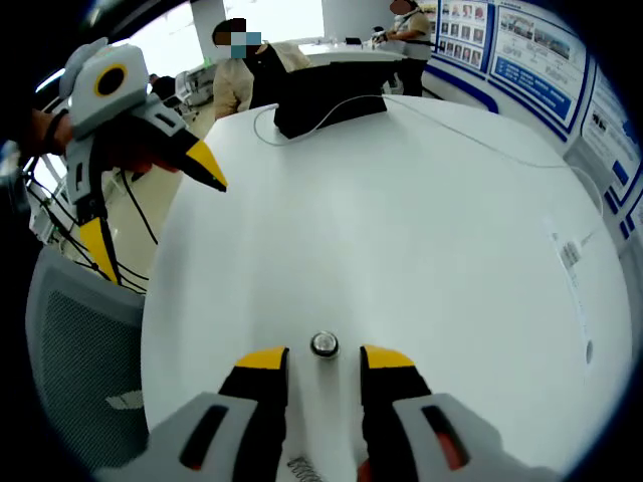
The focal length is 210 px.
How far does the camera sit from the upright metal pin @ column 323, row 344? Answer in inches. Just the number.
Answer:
4.1
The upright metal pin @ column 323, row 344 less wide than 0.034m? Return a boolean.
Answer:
True
